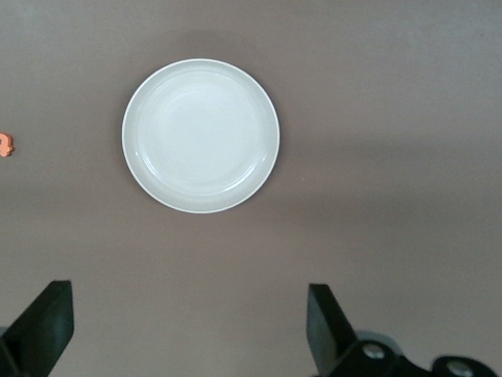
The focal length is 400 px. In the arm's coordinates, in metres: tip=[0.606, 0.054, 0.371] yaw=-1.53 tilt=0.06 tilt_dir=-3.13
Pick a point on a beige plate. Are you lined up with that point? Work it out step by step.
Beige plate: pixel (202, 135)
Where the gripper would land: (209, 142)
Error right in the picture ≈ -0.009 m
Error up in the picture ≈ 0.010 m
Picture right, in the arm's axes = (cos(yaw), sin(yaw)) = (cos(-1.53), sin(-1.53)) = (0.041, -0.999)
Picture up, in the arm's axes = (-sin(yaw), cos(yaw)) = (0.999, 0.041)
Move = error right · picture right + error up · picture up = -0.009 · (0.041, -0.999) + 0.010 · (0.999, 0.041) = (0.010, 0.009) m
Target = tip + move = (0.606, 0.054) + (0.010, 0.009) = (0.616, 0.063) m
Length of the move = √(0.010² + 0.009²) = 0.013 m
Lined up (within 0.02 m)? 0.013 < 0.02, so yes
